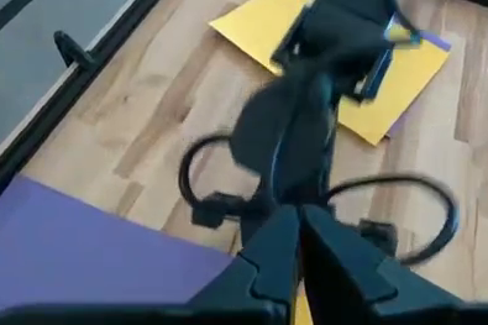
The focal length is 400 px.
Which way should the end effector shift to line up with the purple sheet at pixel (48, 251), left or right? It's left for the purple sheet at pixel (48, 251).
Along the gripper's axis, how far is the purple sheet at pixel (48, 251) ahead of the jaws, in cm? It's 27.2 cm.
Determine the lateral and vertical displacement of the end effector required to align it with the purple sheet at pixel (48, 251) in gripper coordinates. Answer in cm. It's 24.5 cm left and 18.7 cm down in the gripper's frame.
